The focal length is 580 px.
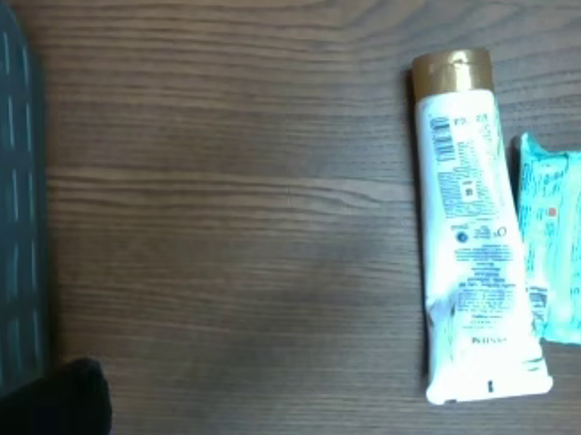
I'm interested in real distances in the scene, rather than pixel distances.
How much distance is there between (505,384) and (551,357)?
0.049 meters

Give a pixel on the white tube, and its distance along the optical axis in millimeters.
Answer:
[473, 251], 327 millimeters

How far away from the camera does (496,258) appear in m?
0.319

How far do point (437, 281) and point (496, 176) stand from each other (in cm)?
7.5

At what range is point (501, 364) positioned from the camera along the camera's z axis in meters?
0.329

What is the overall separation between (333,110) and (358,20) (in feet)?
0.200

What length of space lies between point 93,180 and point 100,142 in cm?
2.3

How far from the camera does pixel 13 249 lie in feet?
0.996

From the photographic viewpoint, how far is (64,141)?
377 millimetres

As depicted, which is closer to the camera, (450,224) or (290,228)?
(450,224)

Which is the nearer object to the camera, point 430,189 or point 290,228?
point 430,189

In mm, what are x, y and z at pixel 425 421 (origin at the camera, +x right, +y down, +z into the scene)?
(86, 130, 365)

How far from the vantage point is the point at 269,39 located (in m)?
0.367

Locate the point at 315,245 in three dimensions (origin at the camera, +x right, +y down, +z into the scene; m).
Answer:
(0.017, 0.018, 0.367)

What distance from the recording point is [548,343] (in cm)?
35.8

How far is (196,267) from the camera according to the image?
0.373 meters

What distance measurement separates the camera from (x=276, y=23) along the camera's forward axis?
367 mm

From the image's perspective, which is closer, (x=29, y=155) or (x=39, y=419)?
(x=39, y=419)
